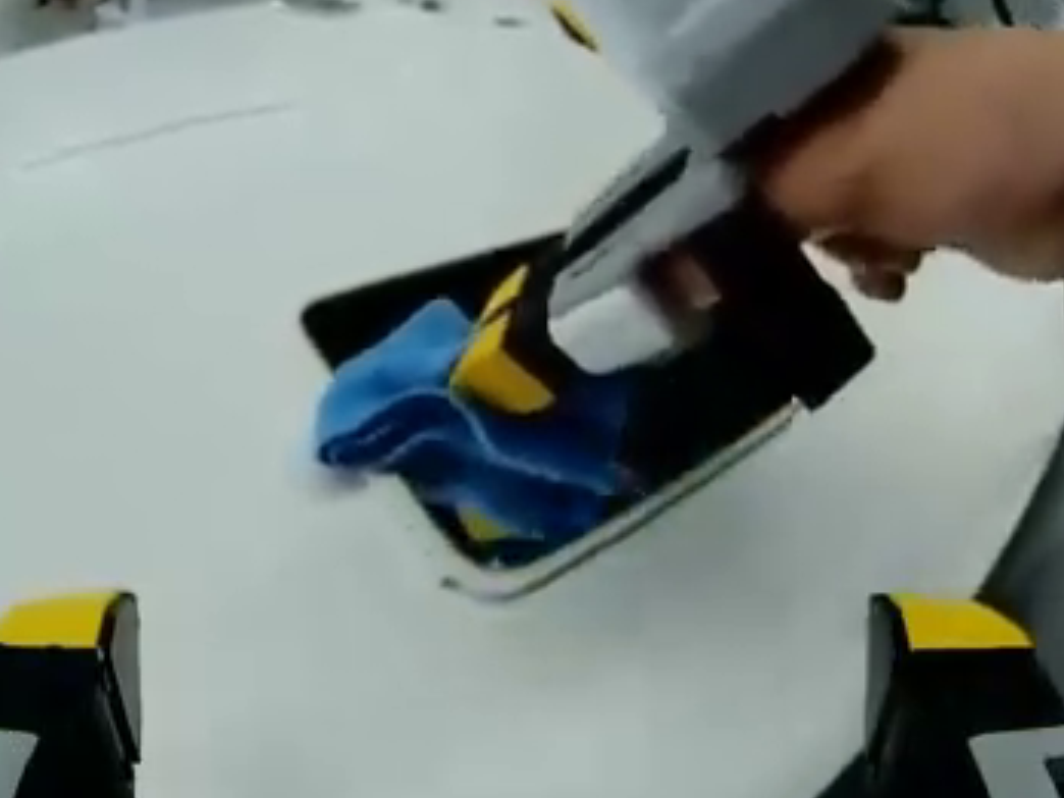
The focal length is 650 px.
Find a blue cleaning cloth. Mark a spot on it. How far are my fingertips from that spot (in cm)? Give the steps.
Where the fingertips would meet: at (471, 564), depth ~ 12.4 cm
Blue cleaning cloth: at (542, 475), depth ~ 21.2 cm
Ahead = object depth - fingertip depth = 21.2 - 12.4 = 8.8 cm
Right of the fingertips ~ 2.2 cm
Down from the fingertips ~ 0.3 cm
Distance = sqrt(ahead**2 + right**2 + down**2) = sqrt(8.8**2 + 2.2**2 + 0.3**2) = 9.1 cm
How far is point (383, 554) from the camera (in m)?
0.20
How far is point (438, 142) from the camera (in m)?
0.47
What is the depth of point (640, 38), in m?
0.13
